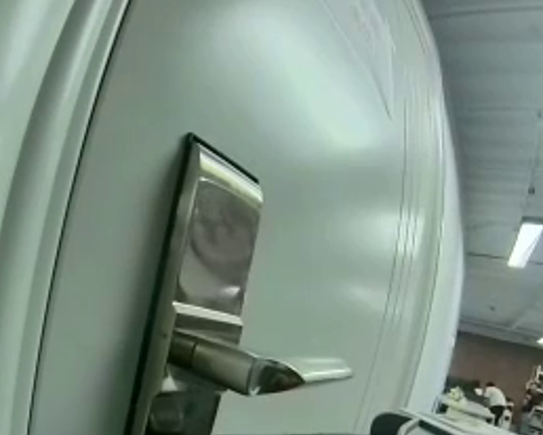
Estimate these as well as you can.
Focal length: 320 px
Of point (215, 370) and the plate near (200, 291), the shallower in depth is point (215, 370).
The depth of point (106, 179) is 143 millimetres.
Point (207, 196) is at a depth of 188 millimetres.
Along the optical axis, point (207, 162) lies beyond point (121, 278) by 47 millimetres.
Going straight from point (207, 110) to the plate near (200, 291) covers 114 millimetres.
